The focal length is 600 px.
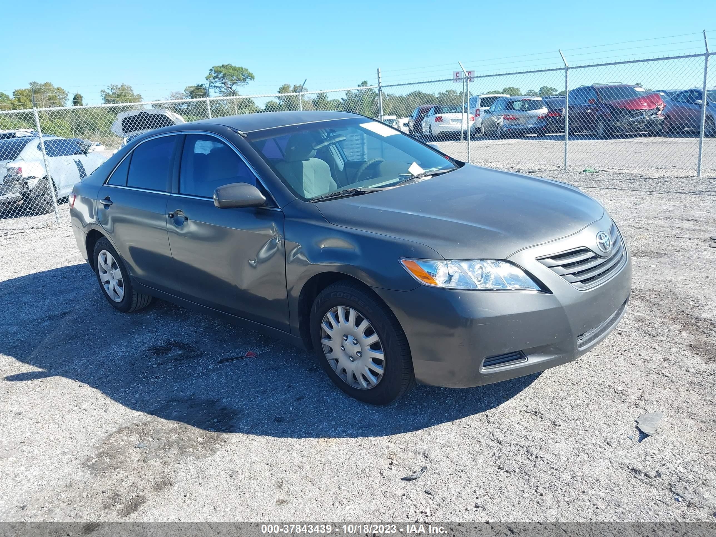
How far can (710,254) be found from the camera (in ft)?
19.2

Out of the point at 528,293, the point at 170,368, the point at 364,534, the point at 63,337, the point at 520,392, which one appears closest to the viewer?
the point at 364,534

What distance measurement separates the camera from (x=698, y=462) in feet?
9.21

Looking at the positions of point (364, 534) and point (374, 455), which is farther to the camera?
point (374, 455)

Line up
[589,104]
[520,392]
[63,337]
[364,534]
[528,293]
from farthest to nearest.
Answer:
[589,104], [63,337], [520,392], [528,293], [364,534]

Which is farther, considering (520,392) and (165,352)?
(165,352)

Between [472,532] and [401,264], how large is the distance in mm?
1308

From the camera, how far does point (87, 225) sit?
5.59m

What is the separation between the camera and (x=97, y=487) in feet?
9.93

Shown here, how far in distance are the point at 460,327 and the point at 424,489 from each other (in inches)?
31.1

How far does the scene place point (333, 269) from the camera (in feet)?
11.2

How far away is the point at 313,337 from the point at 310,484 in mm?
1023

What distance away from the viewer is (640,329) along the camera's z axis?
4.29m

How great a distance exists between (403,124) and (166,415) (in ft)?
58.4

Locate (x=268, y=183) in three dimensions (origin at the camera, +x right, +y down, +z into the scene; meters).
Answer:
(-0.58, -0.55, 3.88)

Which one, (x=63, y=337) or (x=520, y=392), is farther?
(x=63, y=337)

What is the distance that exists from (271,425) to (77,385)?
1636 mm

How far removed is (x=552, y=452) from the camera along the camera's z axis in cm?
300

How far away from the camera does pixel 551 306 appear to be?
3.04 metres

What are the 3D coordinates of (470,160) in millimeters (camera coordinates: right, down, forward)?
(3019, -2885, 16016)

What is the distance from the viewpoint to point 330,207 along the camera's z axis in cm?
365

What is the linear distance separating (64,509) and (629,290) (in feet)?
10.9

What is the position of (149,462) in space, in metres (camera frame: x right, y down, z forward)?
(-1.12, 1.04, 3.20)
